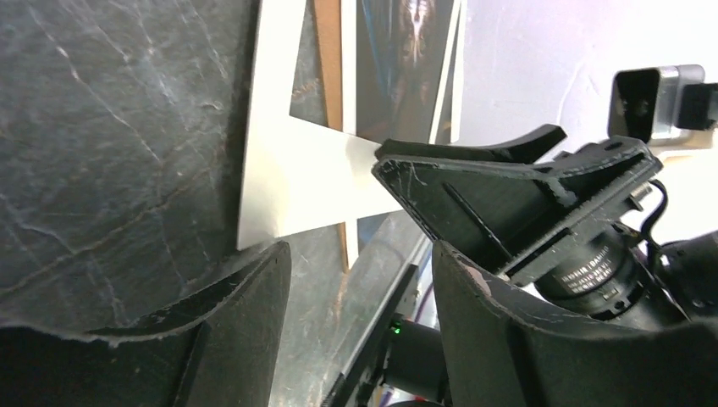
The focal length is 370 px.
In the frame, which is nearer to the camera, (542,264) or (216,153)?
(216,153)

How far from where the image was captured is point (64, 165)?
8.0 cm

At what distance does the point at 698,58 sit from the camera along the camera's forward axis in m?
0.399

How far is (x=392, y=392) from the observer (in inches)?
14.76

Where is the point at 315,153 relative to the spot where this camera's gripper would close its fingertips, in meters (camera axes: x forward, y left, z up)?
(0.026, 0.022, 0.043)

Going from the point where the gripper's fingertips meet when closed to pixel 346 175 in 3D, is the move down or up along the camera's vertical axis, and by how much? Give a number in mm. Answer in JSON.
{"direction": "up", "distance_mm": 35}

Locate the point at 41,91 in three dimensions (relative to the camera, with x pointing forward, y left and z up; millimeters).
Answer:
(74, 65, 23)

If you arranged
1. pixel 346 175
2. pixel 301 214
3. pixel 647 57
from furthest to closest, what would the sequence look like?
pixel 647 57
pixel 346 175
pixel 301 214

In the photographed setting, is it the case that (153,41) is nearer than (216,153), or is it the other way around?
(153,41)

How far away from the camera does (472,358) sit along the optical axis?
93mm

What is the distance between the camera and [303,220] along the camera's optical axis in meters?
0.179

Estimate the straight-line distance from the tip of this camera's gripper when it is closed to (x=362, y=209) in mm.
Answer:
98

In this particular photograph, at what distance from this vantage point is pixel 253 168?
0.438ft

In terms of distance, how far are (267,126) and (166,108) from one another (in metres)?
0.044

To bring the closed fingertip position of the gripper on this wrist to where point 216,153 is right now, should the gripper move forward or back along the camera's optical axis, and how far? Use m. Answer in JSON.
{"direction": "back", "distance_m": 0.030}

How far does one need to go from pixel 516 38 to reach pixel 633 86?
0.289 metres

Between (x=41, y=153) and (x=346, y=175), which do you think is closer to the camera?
(x=41, y=153)

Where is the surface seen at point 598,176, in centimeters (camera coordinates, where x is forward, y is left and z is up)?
(16.9, -10.8, 1.3)

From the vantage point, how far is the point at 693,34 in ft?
1.285

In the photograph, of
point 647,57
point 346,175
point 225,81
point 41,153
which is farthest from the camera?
point 647,57

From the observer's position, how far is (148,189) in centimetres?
10.0

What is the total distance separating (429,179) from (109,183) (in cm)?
13.5

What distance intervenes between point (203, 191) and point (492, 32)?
18.18 inches

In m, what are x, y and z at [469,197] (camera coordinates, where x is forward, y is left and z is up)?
(0.184, -0.053, 0.004)

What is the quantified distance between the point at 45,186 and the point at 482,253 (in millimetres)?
175

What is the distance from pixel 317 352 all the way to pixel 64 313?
0.537 ft

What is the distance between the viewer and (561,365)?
51mm
